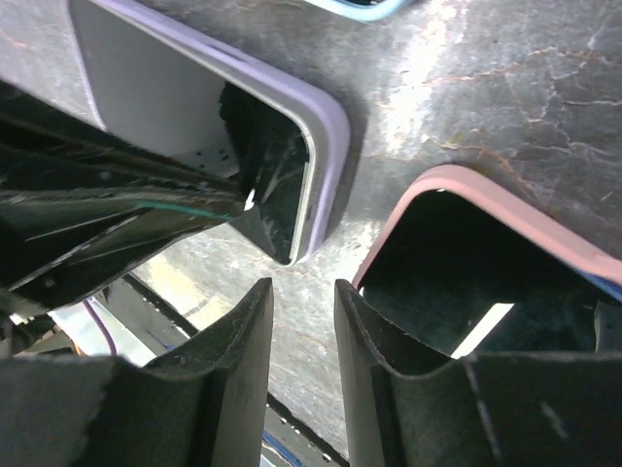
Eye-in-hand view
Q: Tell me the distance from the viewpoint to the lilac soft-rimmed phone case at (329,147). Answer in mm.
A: ~123 mm
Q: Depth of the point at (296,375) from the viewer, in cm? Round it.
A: ~25 cm
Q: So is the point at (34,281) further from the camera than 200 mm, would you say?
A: no
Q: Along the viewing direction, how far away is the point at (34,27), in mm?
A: ~225 mm
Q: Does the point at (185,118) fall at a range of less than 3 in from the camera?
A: no
